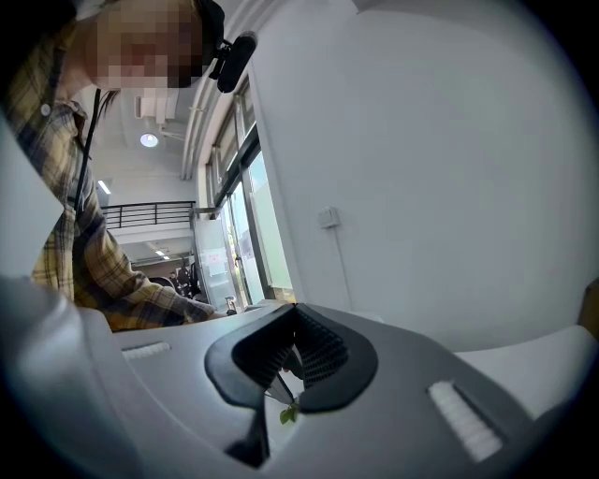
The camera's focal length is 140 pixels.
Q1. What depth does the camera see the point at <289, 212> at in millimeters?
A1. about 851 mm

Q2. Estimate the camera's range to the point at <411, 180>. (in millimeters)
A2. about 395 mm

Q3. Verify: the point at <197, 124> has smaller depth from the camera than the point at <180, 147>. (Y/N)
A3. Y

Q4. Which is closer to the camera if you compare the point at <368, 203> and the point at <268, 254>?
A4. the point at <368, 203>

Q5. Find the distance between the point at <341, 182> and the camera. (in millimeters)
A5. about 600 mm

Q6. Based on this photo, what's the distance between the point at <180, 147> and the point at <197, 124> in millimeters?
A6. about 1873 mm

